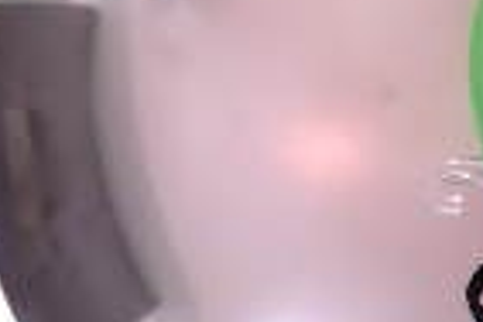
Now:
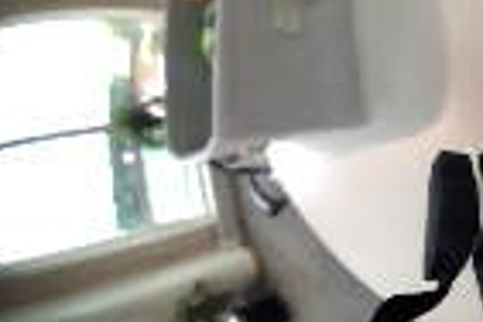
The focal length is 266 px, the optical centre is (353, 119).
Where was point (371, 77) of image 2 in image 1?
[142, 264]
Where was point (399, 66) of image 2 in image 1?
[154, 264]
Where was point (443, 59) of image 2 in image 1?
[181, 272]
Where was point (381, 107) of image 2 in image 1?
[160, 297]
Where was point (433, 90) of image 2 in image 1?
[187, 299]
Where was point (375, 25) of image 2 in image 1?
[124, 209]
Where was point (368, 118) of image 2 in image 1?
[157, 302]
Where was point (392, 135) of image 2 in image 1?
out of view
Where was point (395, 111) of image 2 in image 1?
[170, 305]
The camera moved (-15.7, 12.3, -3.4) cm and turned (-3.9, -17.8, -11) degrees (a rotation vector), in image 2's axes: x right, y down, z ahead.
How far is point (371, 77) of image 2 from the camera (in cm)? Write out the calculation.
Match in image 1: (142, 264)
Lens distortion: too large to triangulate
Estimated depth ≈ 26.0 cm
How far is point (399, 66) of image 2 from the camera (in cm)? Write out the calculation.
Match in image 1: (154, 264)
Lens distortion: too large to triangulate
Estimated depth ≈ 24.0 cm
